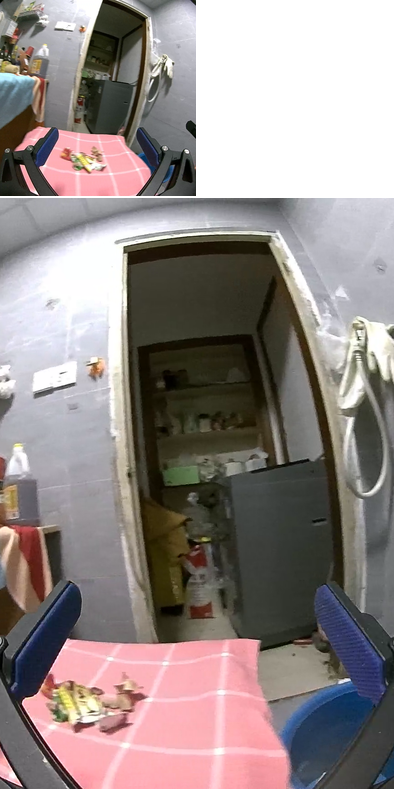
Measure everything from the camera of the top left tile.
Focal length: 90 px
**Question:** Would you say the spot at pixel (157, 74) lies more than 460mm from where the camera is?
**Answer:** yes

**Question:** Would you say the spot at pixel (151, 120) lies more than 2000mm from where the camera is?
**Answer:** no

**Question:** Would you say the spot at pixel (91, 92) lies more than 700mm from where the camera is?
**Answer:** yes

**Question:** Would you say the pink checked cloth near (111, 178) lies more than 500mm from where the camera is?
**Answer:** no

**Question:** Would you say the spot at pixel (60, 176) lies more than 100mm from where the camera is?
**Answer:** yes

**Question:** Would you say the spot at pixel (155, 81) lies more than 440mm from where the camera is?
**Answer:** yes

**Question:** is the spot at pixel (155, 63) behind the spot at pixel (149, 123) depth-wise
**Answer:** no

